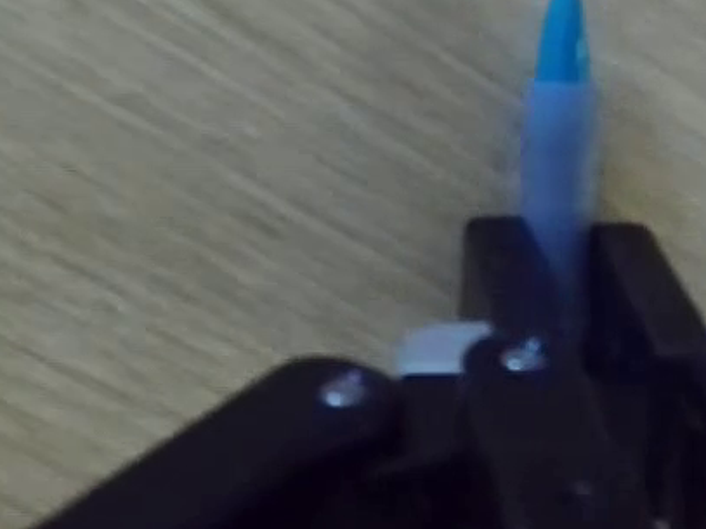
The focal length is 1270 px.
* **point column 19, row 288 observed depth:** 0.163 m
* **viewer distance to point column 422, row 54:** 0.160 m
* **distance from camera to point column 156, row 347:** 0.168 m
